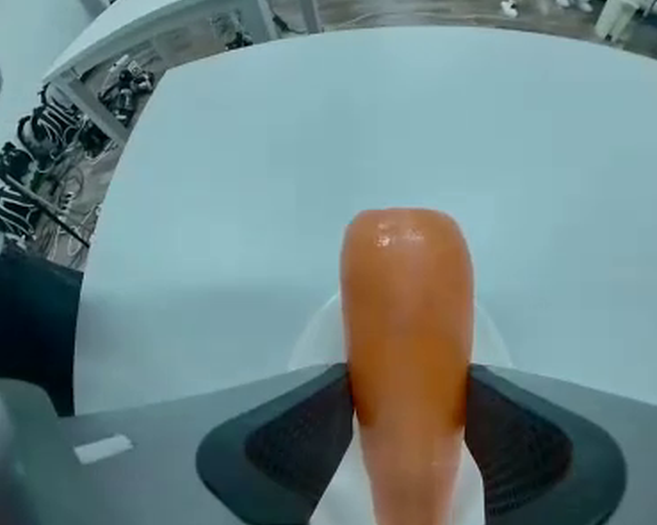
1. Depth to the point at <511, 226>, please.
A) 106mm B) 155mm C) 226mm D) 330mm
B
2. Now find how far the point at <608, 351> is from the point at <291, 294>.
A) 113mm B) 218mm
B
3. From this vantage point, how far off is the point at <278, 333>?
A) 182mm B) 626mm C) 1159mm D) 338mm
A
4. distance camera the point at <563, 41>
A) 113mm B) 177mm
B
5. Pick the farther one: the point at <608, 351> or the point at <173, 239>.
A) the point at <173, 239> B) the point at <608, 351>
A
